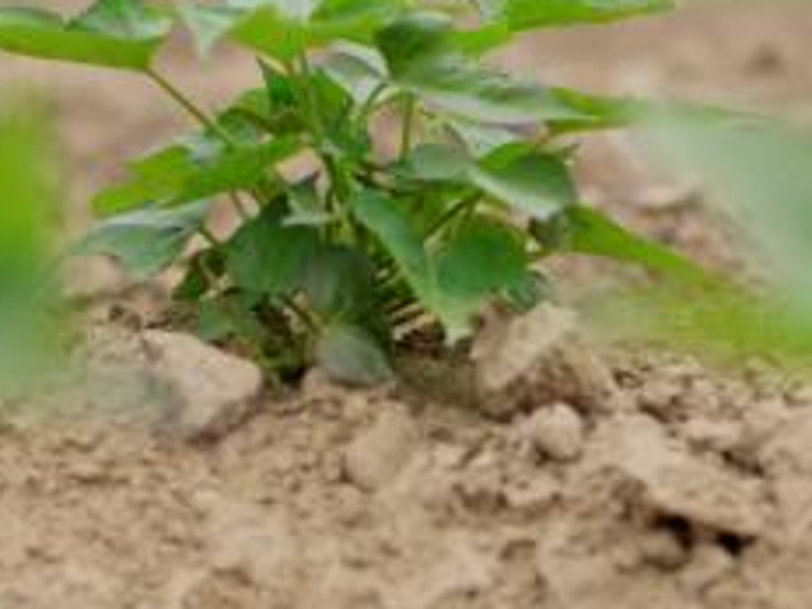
What's the distance from my viewpoint to the dirt clod @ (680,481)? Answer: 4.4 ft
how far apart the dirt clod @ (680,481) and the young plant sprout @ (348,155) Answer: 0.5 ft
